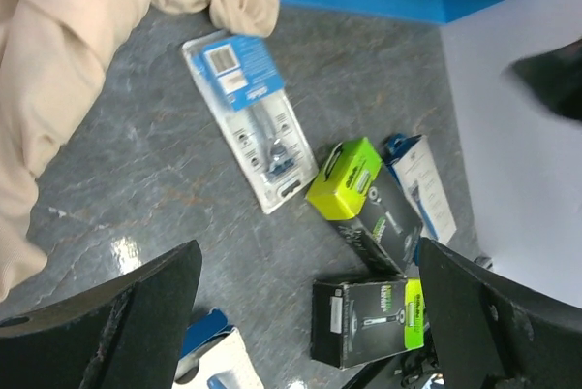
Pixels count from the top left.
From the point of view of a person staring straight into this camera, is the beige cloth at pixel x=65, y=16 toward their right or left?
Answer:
right
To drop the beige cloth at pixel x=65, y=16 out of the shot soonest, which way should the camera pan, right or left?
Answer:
right
